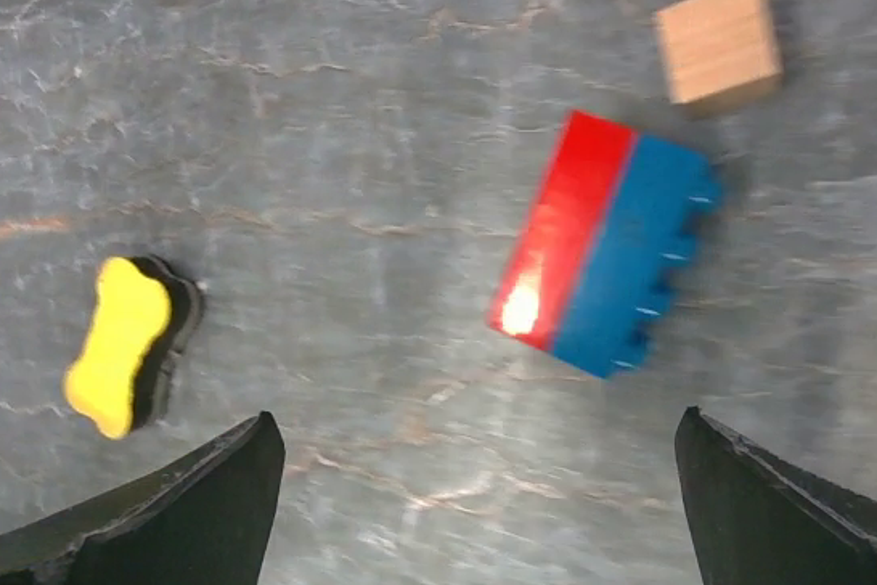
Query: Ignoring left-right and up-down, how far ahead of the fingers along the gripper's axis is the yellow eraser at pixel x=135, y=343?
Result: 9.2 cm
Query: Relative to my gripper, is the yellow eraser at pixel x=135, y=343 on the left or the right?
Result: left
